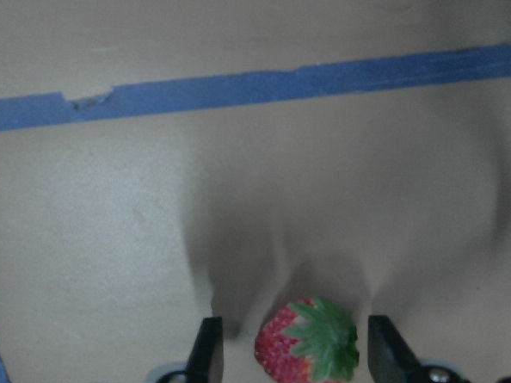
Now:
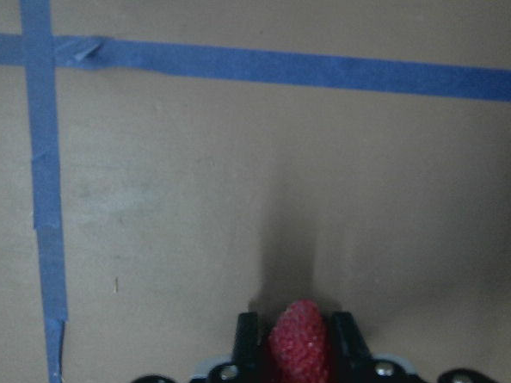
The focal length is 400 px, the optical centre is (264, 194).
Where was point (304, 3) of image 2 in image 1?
out of view
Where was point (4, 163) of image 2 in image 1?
out of view
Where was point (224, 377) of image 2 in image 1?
on the gripper
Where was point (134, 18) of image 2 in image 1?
out of view
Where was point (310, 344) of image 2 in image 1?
moved
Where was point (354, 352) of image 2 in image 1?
on the gripper
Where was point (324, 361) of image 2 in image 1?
moved
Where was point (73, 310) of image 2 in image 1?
out of view
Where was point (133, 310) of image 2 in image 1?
out of view
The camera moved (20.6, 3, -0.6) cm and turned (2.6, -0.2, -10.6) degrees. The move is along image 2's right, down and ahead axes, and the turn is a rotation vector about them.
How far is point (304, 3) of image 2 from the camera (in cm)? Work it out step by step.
In image 1: out of view, so can't triangulate
Estimated depth: about 12.7 cm
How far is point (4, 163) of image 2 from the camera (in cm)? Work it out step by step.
In image 1: out of view, so can't triangulate
Estimated depth: about 14.5 cm
